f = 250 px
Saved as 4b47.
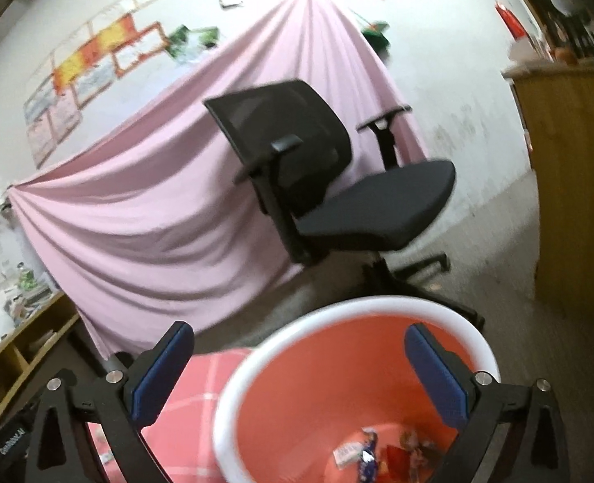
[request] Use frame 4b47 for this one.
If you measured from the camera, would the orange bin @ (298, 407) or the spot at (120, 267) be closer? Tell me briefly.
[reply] Going with the orange bin @ (298, 407).
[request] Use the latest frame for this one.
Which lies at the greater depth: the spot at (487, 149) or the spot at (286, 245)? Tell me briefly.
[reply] I think the spot at (487, 149).
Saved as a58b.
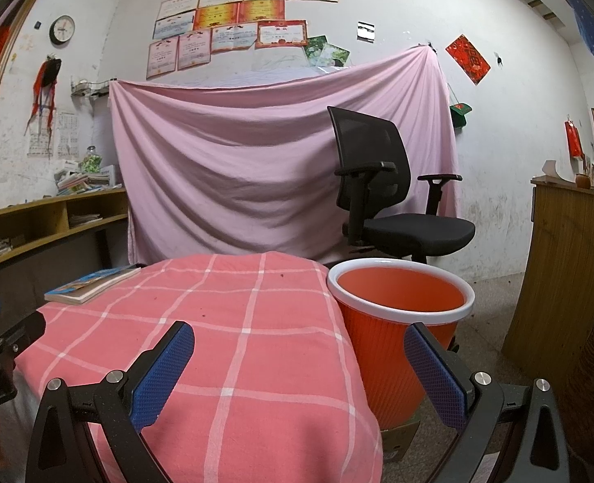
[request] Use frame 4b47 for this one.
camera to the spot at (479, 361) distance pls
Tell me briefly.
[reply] Approximately 6.2 inches.
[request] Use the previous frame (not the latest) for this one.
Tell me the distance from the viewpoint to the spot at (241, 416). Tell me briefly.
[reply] Roughly 8.7 inches.
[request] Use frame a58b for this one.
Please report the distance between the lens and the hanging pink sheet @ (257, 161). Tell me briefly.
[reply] I'd estimate 45.3 inches.
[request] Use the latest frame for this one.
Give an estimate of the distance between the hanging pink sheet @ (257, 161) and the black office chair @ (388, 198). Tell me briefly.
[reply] Roughly 25.6 inches in a straight line.
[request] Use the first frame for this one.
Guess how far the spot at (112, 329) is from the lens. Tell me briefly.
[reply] Somewhere near 34.3 inches.
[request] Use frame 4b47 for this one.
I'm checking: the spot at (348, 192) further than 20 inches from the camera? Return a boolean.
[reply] True
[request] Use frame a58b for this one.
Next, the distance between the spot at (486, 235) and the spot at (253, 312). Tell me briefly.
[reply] 67.5 inches
